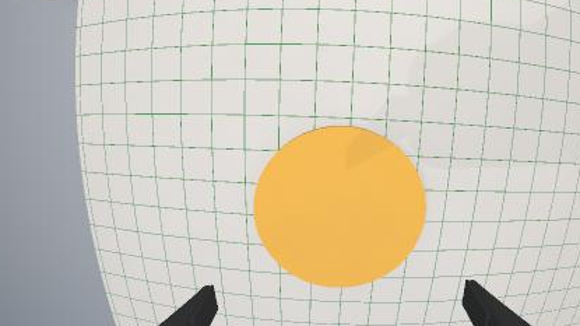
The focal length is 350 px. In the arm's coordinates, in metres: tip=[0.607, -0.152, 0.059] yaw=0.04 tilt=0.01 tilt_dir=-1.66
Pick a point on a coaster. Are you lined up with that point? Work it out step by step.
Coaster: pixel (340, 206)
Where the gripper would land: (338, 208)
Offset right in the picture ~ 0.001 m
Offset up in the picture ~ 0.002 m
Picture right, in the arm's axes = (cos(yaw), sin(yaw)) = (cos(0.04), sin(0.04)) = (0.999, 0.040)
Picture up, in the arm's axes = (-sin(yaw), cos(yaw)) = (-0.040, 0.999)
Move = offset right * picture right + offset up * picture up = 0.001 * (0.999, 0.040) + 0.002 * (-0.040, 0.999) = (0.001, 0.002) m
Goal = tip + move = (0.607, -0.152) + (0.001, 0.002) = (0.608, -0.150) m
Length of the move = sqrt(0.001**2 + 0.002**2) = 0.002 m
Lined up (within 0.02 m)? 0.002 < 0.02, so yes
